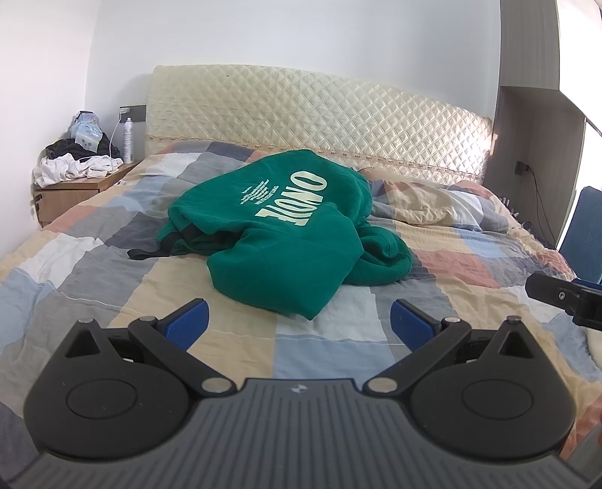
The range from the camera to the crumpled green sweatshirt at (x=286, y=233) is 577mm.
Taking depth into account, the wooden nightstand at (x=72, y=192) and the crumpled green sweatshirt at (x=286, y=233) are 1097mm apart.
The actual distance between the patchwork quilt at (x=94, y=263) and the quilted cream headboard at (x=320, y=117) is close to 1194mm.
